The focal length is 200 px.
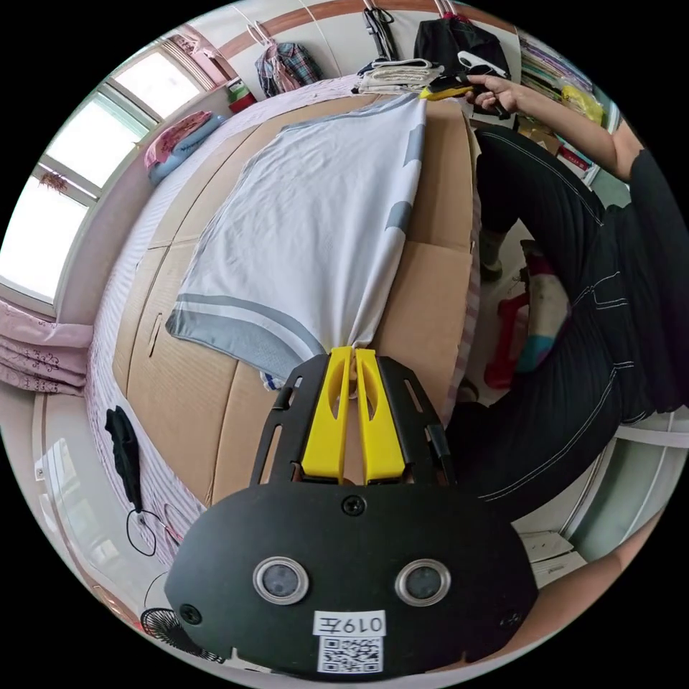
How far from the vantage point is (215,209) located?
0.364m

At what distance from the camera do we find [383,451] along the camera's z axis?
0.068 m

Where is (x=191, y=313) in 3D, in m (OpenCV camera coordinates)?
(-0.275, -0.062, 0.292)

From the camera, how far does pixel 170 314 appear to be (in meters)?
0.329

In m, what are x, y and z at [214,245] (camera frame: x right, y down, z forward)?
(-0.247, -0.193, 0.302)

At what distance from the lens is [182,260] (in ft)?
1.198

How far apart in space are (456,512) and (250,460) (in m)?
0.251

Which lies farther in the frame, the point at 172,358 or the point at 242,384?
the point at 172,358

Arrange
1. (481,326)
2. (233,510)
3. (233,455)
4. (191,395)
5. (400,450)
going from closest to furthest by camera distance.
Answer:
(233,510), (400,450), (233,455), (191,395), (481,326)

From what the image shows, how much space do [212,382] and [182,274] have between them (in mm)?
293

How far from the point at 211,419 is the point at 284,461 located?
0.260 m

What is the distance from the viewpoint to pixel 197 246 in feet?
1.124

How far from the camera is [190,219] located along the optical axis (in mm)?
406

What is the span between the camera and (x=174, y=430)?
27.4 centimetres

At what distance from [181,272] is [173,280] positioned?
0.038 meters

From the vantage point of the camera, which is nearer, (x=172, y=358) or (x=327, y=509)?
(x=327, y=509)

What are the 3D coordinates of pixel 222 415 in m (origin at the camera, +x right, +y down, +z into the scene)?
(-0.173, 0.091, 0.241)

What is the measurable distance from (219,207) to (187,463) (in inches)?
21.55

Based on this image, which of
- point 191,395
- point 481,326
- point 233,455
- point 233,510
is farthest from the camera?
point 481,326

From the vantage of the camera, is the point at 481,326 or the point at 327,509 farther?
the point at 481,326

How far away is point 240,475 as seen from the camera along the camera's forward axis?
21.6 cm

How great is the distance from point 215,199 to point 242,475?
62.4cm

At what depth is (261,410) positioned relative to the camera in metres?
0.224
